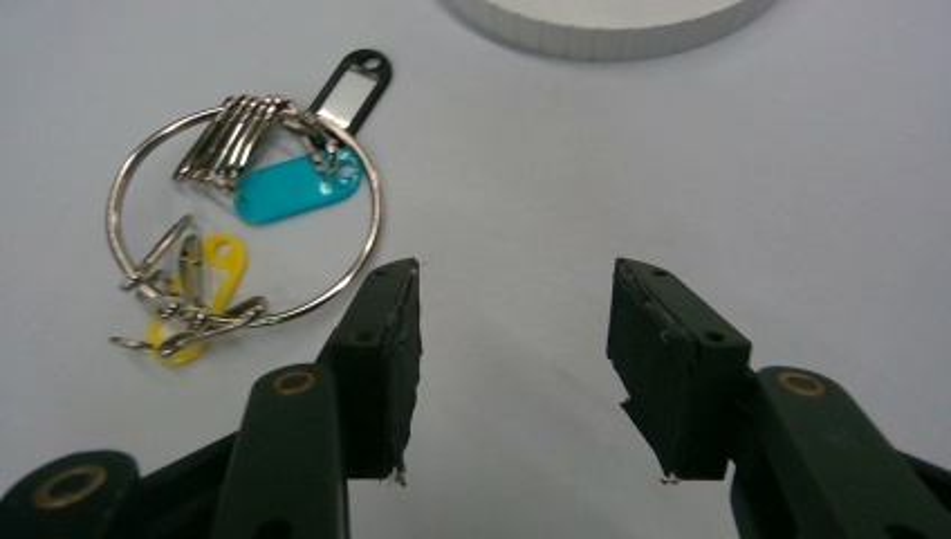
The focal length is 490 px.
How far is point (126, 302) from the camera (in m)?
0.176
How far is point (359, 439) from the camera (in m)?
0.075
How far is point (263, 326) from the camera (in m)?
0.161
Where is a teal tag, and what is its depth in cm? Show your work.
Location: (290, 189)
Opposite edges: (233, 204), (360, 167)
Size in pixels = √((360 − 233)² + (204 − 167)²) = 132 px
Actual size ≈ 4.9 cm
Distance = focal length × actual size ÷ size in pixels = 490 × 4.9 ÷ 132 = 18.2 cm
